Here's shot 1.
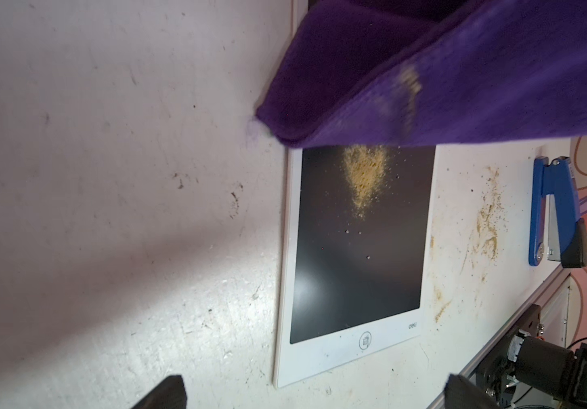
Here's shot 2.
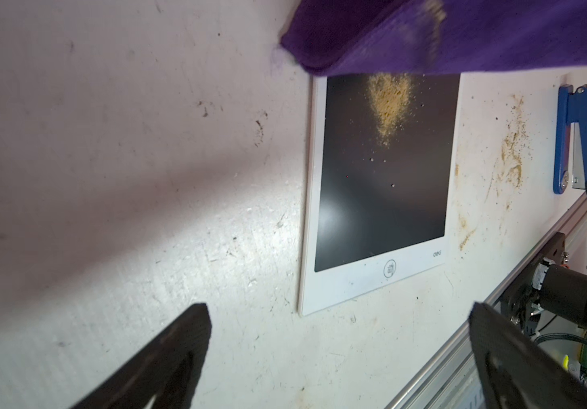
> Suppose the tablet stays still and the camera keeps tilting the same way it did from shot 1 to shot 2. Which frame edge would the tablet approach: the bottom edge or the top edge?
the top edge
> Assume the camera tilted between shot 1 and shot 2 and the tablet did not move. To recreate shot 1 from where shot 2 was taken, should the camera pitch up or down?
up
